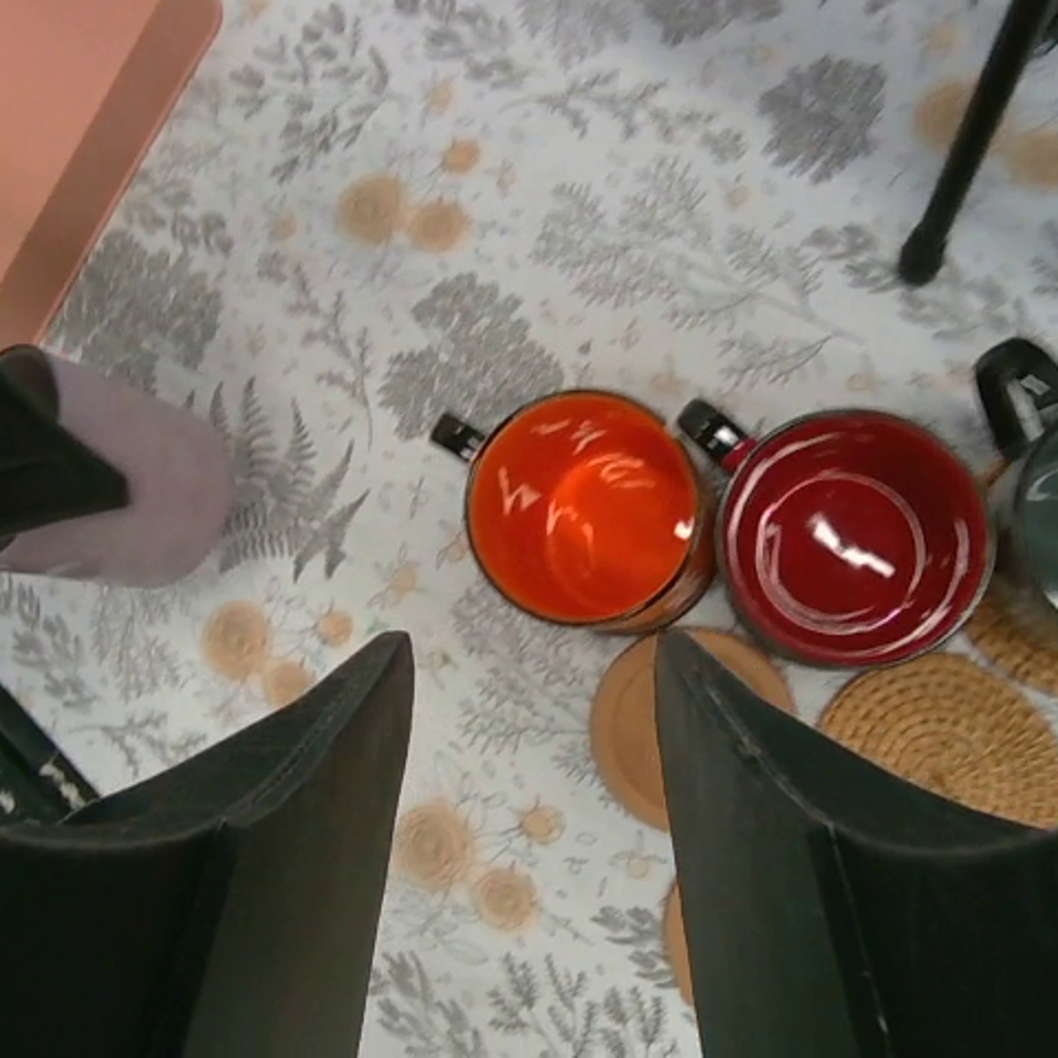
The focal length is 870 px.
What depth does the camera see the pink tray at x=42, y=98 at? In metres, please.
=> 0.506 m
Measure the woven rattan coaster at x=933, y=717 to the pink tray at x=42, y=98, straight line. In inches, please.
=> 23.0 in
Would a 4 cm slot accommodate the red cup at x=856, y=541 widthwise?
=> No
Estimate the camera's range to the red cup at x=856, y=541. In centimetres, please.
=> 35.8 cm
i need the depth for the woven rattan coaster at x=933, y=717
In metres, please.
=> 0.354 m
